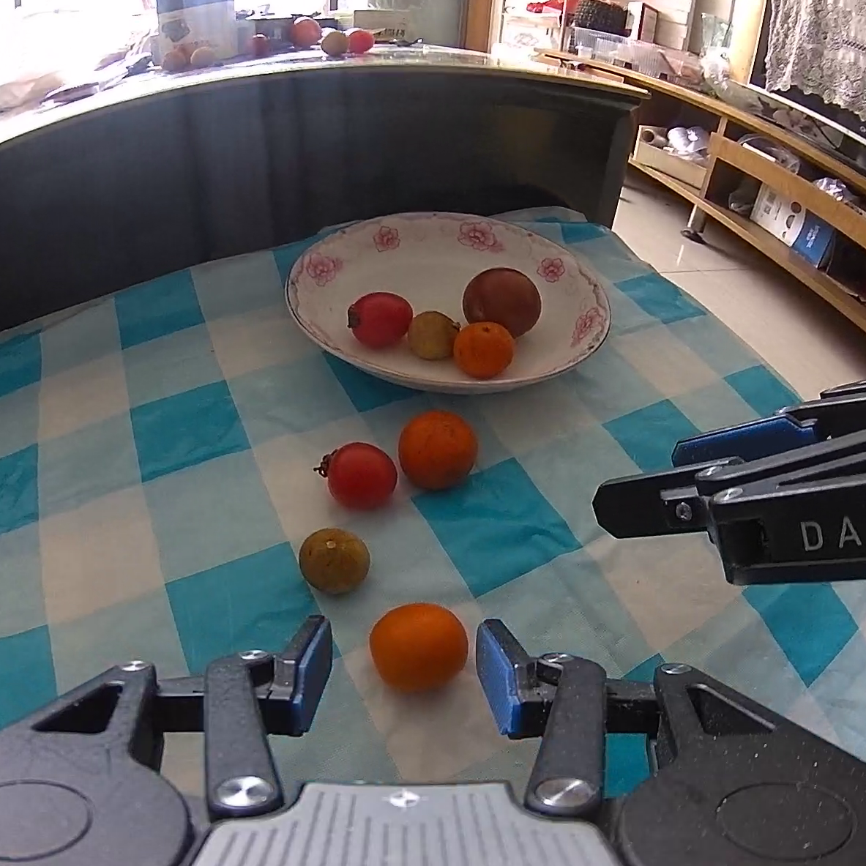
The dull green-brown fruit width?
2.7 cm.
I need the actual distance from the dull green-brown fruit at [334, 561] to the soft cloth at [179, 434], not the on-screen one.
12.0 cm.
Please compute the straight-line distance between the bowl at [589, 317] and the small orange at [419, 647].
21.6 cm.
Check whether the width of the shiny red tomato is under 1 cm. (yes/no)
No.
